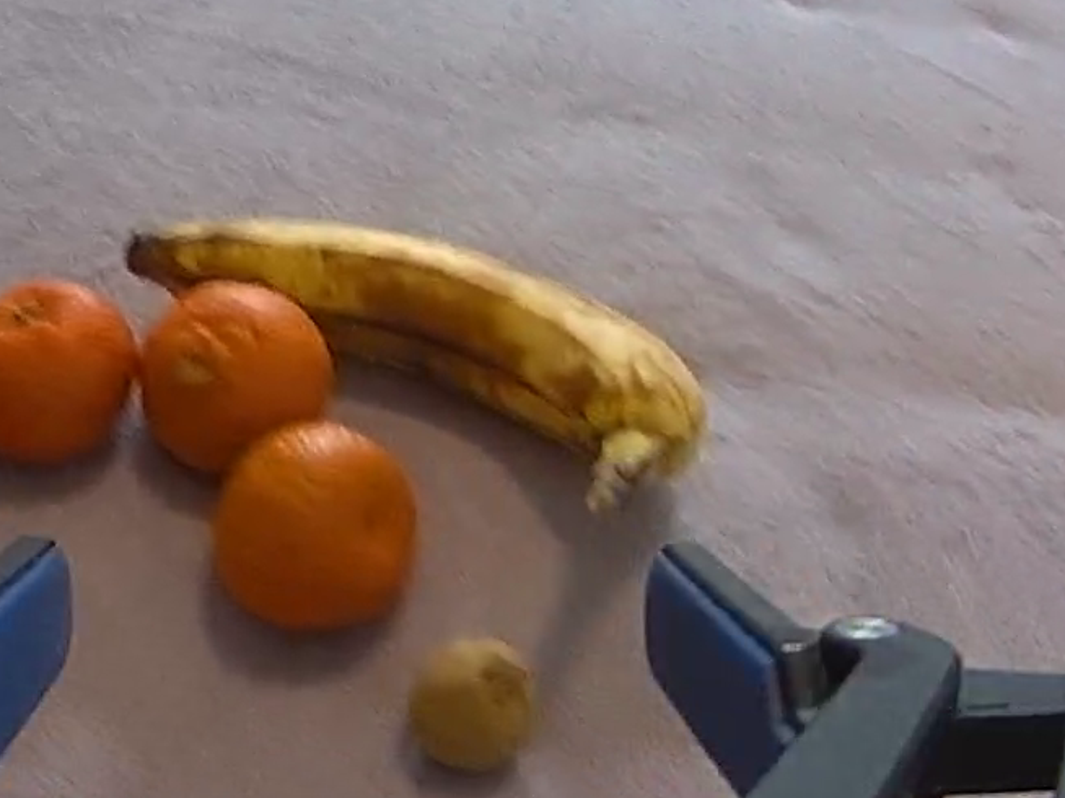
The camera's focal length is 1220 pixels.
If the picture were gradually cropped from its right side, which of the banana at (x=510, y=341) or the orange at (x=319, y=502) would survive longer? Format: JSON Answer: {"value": "the orange"}
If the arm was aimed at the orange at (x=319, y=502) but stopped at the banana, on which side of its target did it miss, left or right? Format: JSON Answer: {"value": "right"}
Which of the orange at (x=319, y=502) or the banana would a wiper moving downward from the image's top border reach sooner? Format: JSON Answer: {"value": "the banana"}
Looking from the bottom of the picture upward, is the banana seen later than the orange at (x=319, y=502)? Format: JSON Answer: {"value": "yes"}
